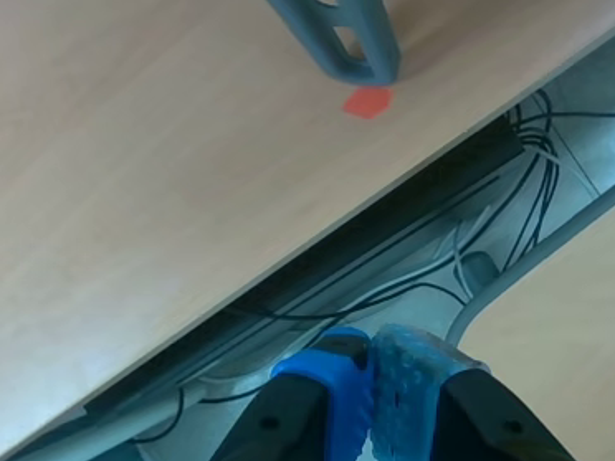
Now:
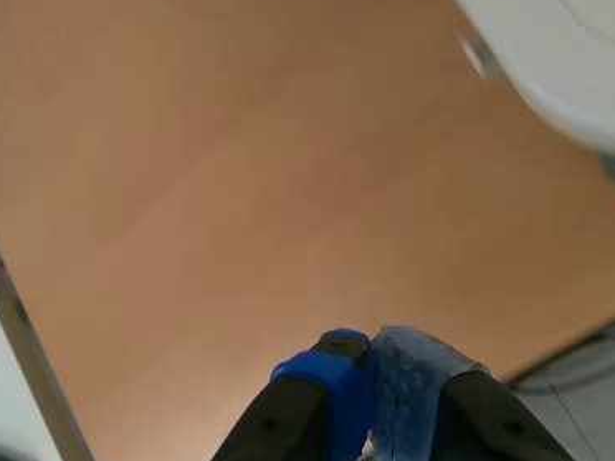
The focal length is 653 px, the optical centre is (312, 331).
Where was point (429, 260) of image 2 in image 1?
[165, 170]
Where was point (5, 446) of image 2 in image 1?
out of view
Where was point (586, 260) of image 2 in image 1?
[314, 161]
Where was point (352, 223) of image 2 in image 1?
[86, 136]
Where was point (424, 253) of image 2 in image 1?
[160, 163]
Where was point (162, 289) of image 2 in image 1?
out of view
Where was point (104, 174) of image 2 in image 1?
out of view
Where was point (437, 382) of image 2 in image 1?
on the gripper
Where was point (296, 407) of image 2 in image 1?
on the gripper
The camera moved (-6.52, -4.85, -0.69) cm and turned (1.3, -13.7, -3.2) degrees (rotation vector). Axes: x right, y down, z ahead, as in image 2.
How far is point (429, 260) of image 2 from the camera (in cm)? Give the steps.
In image 1: (165, 170)
Lens distortion: small
Corrected for the turn = (165, 170) rotated by (-1.3, 13.7, 3.2) degrees = (332, 186)
Parallax in x = 332 - 429 = -97 px
Pixels from centre = 332 - 312 = 20 px
Depth = (focal length * move right - pixels from centre * move ahead) / parallax = (653 * (-6.52) - 20 * (-0.69)) / (-97) = (-4257.56 - (-13.8)) / (-97) = -4243.76 / (-97) = 43.8 cm
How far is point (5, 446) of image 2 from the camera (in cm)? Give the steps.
In image 1: out of view, so can't triangulate
Depth by eye ~ 63.7 cm
